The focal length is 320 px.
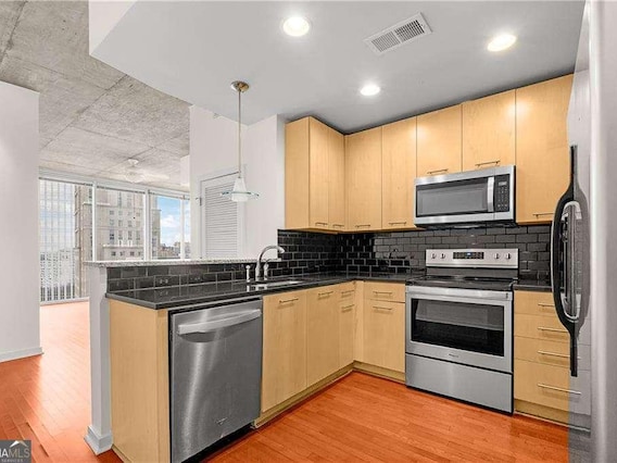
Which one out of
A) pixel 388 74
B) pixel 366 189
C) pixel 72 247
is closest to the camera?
pixel 388 74

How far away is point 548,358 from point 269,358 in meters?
1.87

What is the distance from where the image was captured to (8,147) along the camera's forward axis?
11.4 ft

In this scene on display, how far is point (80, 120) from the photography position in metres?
4.32

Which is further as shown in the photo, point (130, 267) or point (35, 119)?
point (35, 119)

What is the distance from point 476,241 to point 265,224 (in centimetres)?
200

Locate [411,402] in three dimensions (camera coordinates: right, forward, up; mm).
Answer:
(788, 2474, -1312)

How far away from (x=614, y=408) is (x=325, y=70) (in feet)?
7.72

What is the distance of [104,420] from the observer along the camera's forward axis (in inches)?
76.1

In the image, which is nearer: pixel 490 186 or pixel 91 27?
pixel 91 27

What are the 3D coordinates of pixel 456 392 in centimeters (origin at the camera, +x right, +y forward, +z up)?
(114, 247, -124)

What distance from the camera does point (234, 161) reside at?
143 inches

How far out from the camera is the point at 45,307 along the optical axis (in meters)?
6.29

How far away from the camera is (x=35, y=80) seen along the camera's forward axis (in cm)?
338

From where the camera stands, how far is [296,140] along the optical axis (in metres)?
3.14

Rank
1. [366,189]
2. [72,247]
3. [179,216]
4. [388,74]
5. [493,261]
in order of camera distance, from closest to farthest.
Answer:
[388,74] → [493,261] → [366,189] → [72,247] → [179,216]

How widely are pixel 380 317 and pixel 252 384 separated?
4.40ft

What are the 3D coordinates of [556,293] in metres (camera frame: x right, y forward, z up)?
(0.86, 1.11, -0.22)

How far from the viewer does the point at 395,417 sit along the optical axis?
7.39ft

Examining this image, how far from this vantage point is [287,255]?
10.6ft

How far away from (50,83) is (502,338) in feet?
15.9

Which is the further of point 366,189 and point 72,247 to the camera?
point 72,247

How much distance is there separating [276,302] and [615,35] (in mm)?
2028
